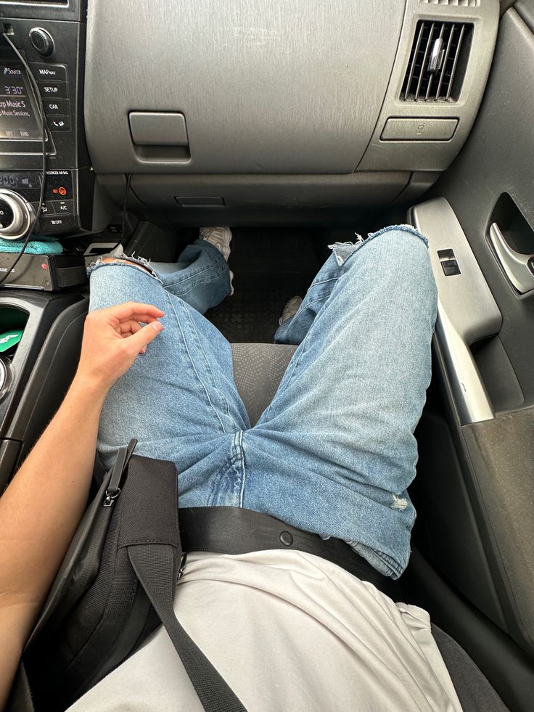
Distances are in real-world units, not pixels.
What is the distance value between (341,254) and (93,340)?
0.47 m

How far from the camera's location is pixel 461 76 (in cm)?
66

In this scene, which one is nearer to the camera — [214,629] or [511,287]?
[214,629]

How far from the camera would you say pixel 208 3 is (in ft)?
1.85

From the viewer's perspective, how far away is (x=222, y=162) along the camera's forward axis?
0.73 m

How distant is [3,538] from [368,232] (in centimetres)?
116

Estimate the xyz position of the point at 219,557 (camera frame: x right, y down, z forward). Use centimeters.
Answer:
(-6, 26, 45)

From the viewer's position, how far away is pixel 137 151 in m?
0.71

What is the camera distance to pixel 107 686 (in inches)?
11.8

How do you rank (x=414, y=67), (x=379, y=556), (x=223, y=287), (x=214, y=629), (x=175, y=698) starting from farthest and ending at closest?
1. (x=223, y=287)
2. (x=414, y=67)
3. (x=379, y=556)
4. (x=214, y=629)
5. (x=175, y=698)

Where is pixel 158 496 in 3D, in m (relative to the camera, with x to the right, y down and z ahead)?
(-0.13, 0.17, 0.44)

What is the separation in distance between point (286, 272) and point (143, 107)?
2.21 feet

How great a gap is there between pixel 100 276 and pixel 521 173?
76 centimetres

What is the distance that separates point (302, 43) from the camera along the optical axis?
588 mm

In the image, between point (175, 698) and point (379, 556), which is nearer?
point (175, 698)

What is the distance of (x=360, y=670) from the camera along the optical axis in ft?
1.15

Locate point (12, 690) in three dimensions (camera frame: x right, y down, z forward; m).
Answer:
(-0.26, 0.34, 0.36)

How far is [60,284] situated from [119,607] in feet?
1.79

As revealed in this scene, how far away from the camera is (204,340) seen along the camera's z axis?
69 centimetres

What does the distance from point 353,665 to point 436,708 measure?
0.12 meters

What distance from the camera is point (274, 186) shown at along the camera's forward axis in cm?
82

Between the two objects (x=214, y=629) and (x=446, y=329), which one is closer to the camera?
(x=214, y=629)

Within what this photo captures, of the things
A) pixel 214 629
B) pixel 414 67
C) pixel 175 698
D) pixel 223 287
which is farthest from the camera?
pixel 223 287
